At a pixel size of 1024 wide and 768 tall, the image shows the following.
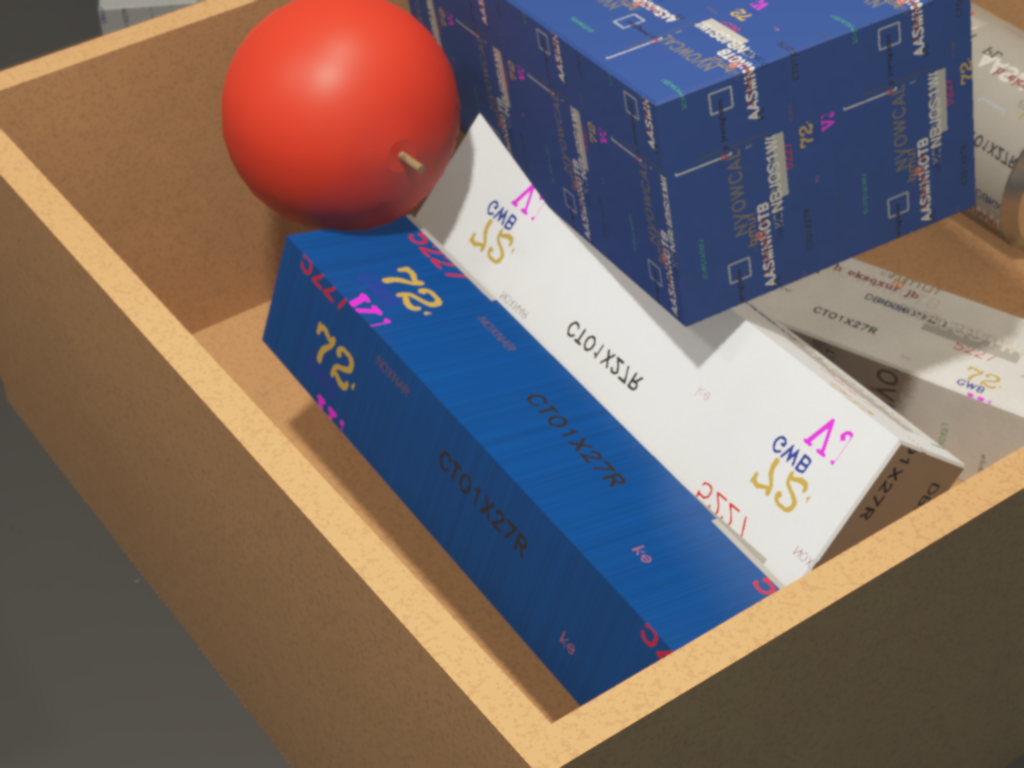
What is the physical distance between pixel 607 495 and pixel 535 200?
114 mm

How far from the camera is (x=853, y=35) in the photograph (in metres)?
0.472

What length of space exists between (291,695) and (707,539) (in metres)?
0.115

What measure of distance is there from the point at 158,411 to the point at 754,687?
0.575 feet

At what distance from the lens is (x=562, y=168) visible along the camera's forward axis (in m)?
0.532

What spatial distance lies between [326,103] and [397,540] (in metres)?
0.137

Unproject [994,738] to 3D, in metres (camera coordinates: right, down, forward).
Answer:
(0.127, 0.094, 0.494)

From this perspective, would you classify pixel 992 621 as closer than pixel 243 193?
Yes

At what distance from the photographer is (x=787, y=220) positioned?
49.1 centimetres

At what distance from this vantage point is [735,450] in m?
0.498

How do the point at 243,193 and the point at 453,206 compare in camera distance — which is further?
the point at 243,193

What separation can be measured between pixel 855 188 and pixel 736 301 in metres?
0.043

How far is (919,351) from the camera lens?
58.1cm

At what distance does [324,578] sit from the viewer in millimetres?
424

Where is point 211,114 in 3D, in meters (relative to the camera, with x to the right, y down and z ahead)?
(-0.096, -0.086, 0.599)

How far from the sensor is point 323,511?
16.43 inches

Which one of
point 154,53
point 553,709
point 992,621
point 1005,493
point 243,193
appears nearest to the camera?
point 1005,493

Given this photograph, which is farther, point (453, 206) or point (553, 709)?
point (453, 206)

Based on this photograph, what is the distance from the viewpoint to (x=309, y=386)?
1.792 ft

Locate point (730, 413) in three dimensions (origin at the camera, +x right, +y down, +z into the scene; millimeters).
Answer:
(59, 8, 502)

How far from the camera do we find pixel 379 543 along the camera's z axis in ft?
1.345

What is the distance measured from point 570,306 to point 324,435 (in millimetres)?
108

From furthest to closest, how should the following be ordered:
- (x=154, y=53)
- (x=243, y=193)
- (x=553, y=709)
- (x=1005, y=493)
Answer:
1. (x=243, y=193)
2. (x=154, y=53)
3. (x=553, y=709)
4. (x=1005, y=493)
